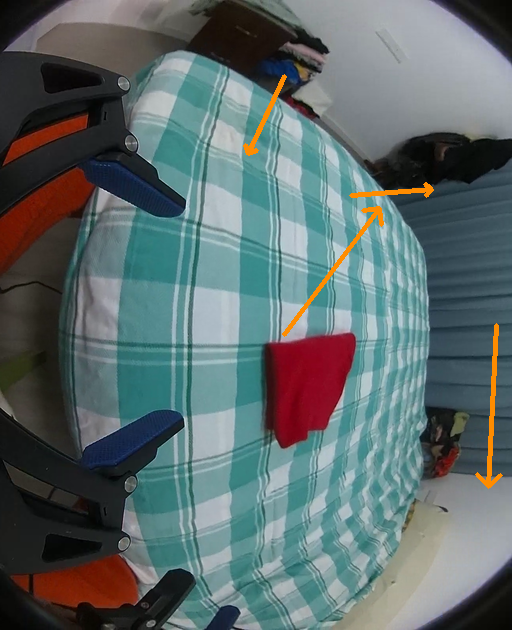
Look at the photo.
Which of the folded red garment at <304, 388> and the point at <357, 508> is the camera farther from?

point at <357, 508>

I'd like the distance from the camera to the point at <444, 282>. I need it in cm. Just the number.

174.5

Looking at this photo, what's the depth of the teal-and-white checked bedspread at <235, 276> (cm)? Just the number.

36.4

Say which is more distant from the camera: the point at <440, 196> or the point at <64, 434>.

point at <440, 196>

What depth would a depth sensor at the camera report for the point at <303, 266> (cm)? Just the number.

47.4

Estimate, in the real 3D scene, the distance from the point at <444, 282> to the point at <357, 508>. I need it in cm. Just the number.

207.2

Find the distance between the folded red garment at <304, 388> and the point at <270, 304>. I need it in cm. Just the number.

17.2

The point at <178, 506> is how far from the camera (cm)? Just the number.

27.7

